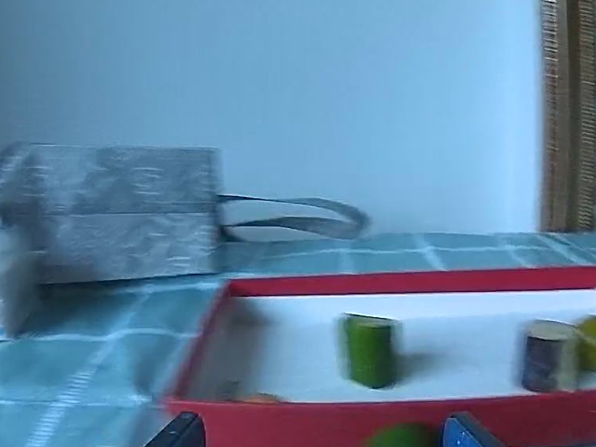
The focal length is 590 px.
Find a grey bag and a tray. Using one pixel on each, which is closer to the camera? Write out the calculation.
Grey bag: pixel (98, 211), depth ≈ 51.3 cm
Tray: pixel (268, 331), depth ≈ 41.0 cm
Compare the depths: 41.0 < 51.3
Closer: tray
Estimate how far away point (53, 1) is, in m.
0.726
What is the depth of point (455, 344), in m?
0.384
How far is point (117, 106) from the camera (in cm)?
77.9
